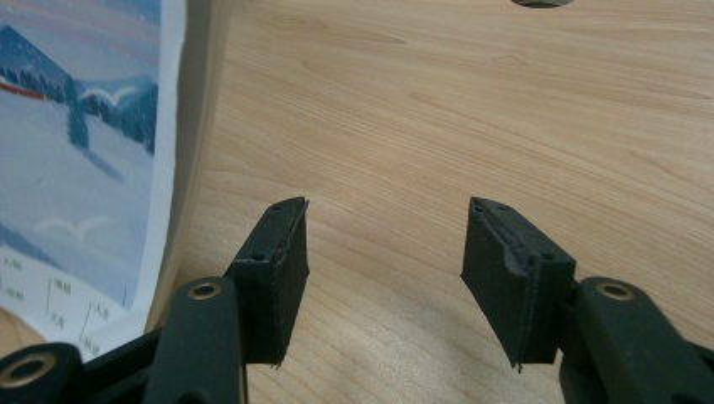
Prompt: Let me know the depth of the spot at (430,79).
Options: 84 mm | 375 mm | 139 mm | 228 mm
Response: 228 mm

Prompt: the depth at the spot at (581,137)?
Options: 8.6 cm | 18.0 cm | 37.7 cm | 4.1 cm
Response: 18.0 cm

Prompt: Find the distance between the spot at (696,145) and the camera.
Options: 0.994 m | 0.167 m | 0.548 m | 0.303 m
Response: 0.167 m

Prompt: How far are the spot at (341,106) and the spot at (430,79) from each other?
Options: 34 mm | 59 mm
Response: 59 mm

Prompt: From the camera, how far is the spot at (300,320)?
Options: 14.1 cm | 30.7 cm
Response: 14.1 cm

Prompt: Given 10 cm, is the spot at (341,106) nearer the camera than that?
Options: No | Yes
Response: No

